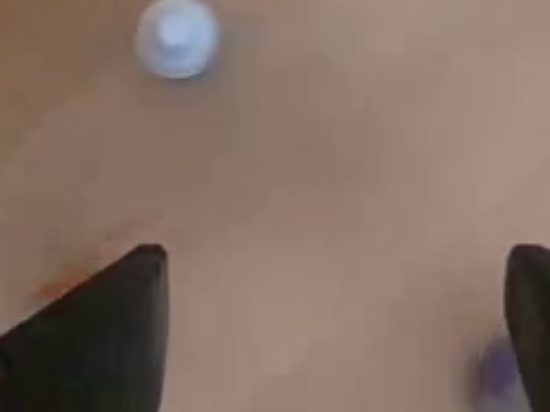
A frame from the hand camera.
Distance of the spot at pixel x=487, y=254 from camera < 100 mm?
no
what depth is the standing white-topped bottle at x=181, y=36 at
154 mm
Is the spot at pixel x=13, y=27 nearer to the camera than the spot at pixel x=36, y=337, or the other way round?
the spot at pixel x=36, y=337
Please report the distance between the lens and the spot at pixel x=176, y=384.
207 mm
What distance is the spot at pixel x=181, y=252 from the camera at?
201 mm
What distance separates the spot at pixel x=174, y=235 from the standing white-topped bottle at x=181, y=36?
63 mm
